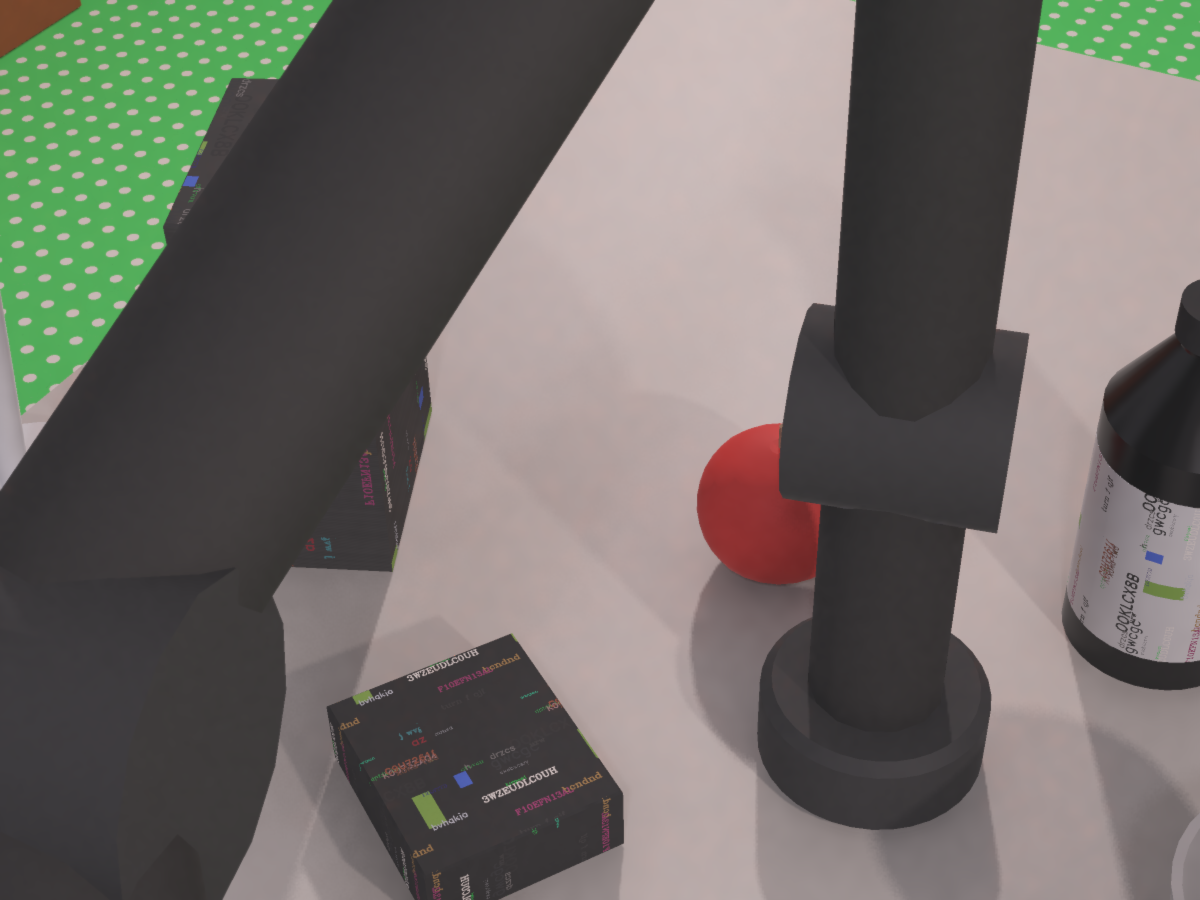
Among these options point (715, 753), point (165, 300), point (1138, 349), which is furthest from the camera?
point (1138, 349)

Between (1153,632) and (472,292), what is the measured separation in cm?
36.3

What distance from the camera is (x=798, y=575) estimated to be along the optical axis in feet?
2.37

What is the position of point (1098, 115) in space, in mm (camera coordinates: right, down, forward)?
(262, -176, 1004)

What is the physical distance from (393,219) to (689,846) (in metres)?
0.39

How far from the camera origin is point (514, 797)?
2.074ft

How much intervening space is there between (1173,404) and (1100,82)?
1.453 ft

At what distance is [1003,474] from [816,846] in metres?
0.17

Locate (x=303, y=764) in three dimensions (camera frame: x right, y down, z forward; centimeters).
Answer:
(-10.6, 11.2, 68.2)

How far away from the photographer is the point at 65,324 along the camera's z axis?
2.22m

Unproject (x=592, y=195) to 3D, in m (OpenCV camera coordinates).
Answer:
(-0.004, -0.128, 0.956)

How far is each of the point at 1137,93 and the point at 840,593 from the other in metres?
0.52

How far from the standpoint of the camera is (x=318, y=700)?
0.70 metres

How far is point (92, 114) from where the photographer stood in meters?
2.58

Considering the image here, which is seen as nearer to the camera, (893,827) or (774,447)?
(893,827)

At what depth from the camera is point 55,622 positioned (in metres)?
0.28

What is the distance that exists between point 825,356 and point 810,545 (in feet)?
0.54

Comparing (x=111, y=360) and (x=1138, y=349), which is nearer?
(x=111, y=360)

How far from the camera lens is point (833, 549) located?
0.60 meters

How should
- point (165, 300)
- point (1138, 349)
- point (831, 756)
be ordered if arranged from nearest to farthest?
1. point (165, 300)
2. point (831, 756)
3. point (1138, 349)

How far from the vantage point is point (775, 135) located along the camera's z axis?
996 millimetres

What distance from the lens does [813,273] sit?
35.50 inches

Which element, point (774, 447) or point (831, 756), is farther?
point (774, 447)
